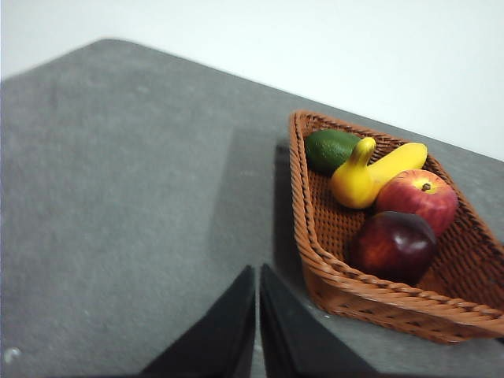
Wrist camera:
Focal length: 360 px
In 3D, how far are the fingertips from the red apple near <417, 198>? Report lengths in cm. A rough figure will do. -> The fingertips are 25 centimetres from the red apple near <417, 198>.
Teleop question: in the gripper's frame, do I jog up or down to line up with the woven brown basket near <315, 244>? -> For pointing at the woven brown basket near <315, 244>, the required vertical shift in the tool frame is down.
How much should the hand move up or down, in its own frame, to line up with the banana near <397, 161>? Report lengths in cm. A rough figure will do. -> In the end effector's frame, the vertical correction needed to align with the banana near <397, 161> is 4 centimetres down.
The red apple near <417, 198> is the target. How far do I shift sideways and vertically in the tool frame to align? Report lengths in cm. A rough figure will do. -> The alignment correction needed for the red apple near <417, 198> in the gripper frame is 14 centimetres to the right and 5 centimetres down.
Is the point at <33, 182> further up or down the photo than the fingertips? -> The point at <33, 182> is further up in the photo.
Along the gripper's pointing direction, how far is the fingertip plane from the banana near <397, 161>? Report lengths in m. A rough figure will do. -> 0.29 metres.
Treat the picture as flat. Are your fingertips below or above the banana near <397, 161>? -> In the picture, the fingertips are below the banana near <397, 161>.
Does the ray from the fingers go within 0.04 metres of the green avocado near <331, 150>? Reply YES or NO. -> NO.
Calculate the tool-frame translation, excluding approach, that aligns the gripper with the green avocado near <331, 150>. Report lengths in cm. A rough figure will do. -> To center the green avocado near <331, 150> on the tool axis, the gripper moves 8 centimetres to the right and 3 centimetres down.
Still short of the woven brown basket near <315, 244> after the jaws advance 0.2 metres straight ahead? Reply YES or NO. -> NO.
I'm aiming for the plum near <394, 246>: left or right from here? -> Right.
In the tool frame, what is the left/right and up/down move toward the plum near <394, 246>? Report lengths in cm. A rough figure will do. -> Aligning the claw with the plum near <394, 246> in the gripper's own frame takes 10 centimetres to the right and 6 centimetres down.
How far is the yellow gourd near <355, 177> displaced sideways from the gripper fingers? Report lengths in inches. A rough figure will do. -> Should be 4 inches to the right.
